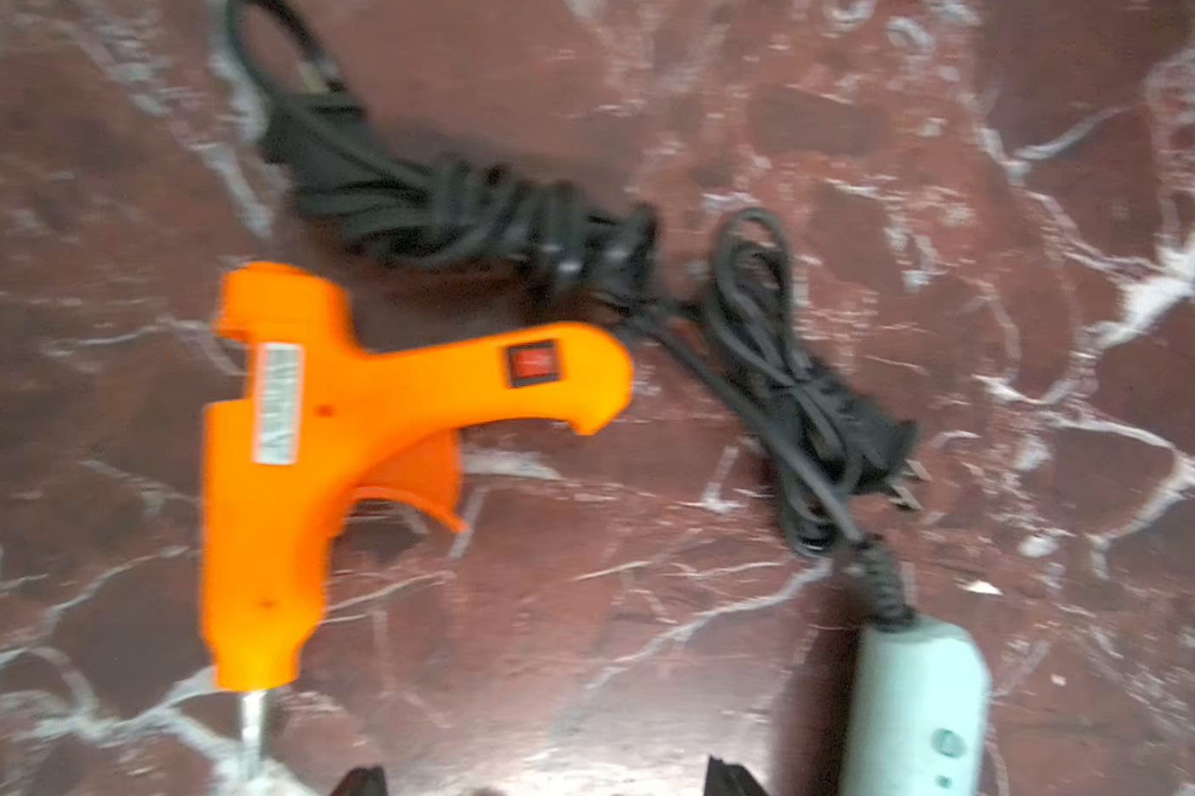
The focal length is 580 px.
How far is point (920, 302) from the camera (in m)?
0.203
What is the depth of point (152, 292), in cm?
16.1
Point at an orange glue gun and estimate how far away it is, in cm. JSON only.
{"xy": [336, 431], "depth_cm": 14.6}
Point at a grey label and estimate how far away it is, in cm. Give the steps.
Pixel: (280, 356)
Endpoints: (274, 464), (281, 343)
Apparent span = √((281 − 274)² + (464 − 343)²) = 121 px
Actual span ≈ 2.9 cm
Distance from the camera = focal length × actual span / apparent span = 580 × 2.9 / 121 = 13.9 cm
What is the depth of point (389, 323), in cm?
17.2
